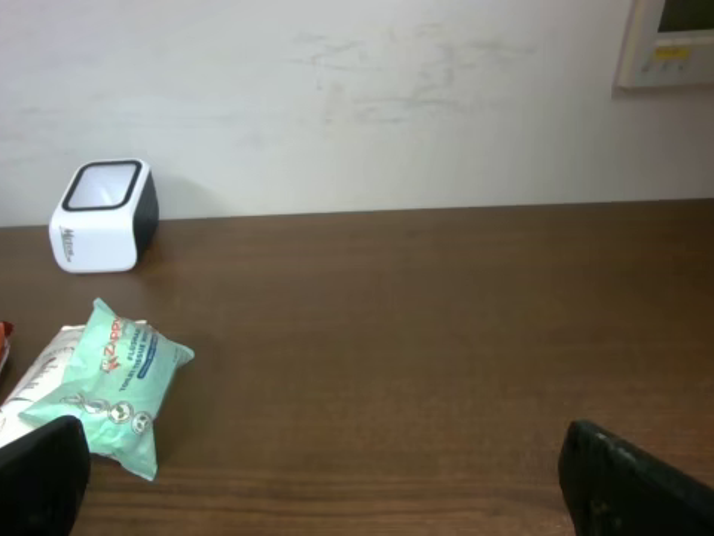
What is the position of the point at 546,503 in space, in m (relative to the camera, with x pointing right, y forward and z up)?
(0.104, 0.272, -0.130)

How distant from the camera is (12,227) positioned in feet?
2.027

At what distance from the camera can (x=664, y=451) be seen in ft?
0.996

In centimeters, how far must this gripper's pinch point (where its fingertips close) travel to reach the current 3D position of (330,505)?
20.0

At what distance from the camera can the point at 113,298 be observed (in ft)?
1.509

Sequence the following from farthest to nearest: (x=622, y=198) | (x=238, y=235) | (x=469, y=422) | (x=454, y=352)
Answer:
1. (x=622, y=198)
2. (x=238, y=235)
3. (x=454, y=352)
4. (x=469, y=422)

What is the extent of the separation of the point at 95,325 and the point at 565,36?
543 mm

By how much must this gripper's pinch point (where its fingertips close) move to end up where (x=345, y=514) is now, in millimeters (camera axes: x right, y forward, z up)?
(1, 170, -101)

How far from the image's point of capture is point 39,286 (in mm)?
483

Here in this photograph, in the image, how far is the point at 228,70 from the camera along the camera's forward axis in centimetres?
53.6

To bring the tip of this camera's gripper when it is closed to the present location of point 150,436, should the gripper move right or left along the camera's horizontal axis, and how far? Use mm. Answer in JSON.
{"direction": "left", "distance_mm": 118}

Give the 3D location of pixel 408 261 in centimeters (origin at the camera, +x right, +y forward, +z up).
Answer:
(5.3, 51.4, 0.7)

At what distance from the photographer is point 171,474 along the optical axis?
0.285 m

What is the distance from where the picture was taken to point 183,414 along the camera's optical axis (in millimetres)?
327

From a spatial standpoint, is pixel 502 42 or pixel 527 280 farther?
pixel 502 42

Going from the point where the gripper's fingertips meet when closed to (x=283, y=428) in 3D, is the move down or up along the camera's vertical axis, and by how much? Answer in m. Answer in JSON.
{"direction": "down", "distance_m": 0.072}

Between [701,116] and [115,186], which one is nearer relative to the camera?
[115,186]

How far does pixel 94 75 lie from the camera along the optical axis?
53.1 centimetres

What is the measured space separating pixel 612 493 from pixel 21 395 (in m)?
0.334

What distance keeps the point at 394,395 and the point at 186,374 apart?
0.159m

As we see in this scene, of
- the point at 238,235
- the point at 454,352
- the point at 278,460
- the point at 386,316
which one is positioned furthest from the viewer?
the point at 238,235

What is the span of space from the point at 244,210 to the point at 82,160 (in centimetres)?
21.1

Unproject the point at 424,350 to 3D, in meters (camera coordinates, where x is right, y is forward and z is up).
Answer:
(0.053, 0.388, -0.065)

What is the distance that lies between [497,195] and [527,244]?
0.106 m

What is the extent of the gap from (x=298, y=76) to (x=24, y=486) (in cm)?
53.5

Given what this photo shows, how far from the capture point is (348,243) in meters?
0.556

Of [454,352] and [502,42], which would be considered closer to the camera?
[454,352]
